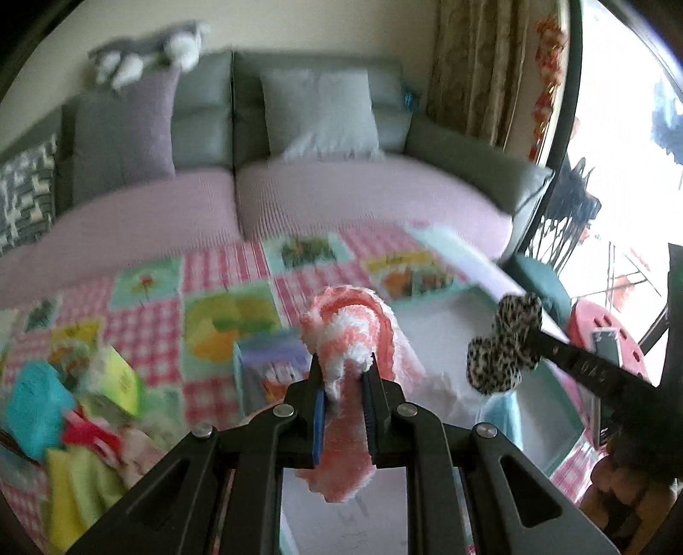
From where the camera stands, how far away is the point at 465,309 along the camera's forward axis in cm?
30.3

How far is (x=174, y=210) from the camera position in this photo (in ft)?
1.533

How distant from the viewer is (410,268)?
0.365m

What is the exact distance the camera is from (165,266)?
32.4cm

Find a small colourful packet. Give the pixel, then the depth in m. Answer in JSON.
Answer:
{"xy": [268, 366], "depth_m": 0.210}

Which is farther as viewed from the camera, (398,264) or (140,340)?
(398,264)

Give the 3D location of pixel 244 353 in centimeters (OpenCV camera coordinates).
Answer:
(-8.5, 5.3, 21.8)

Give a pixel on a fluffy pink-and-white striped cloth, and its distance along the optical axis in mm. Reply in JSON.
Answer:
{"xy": [347, 337], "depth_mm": 103}

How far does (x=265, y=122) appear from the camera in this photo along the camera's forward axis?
73.7 cm

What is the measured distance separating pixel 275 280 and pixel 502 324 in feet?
0.861

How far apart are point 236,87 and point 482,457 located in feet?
3.692

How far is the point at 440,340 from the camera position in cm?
26.8

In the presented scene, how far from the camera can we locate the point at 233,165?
2.620 feet

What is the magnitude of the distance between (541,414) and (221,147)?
3.432 feet

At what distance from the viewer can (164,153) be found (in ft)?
1.861

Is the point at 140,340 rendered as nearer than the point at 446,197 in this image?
Yes

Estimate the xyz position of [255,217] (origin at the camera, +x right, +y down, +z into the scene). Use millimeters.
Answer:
(-173, -156, 498)

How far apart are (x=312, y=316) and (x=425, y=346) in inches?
6.81

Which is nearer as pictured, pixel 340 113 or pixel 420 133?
pixel 340 113
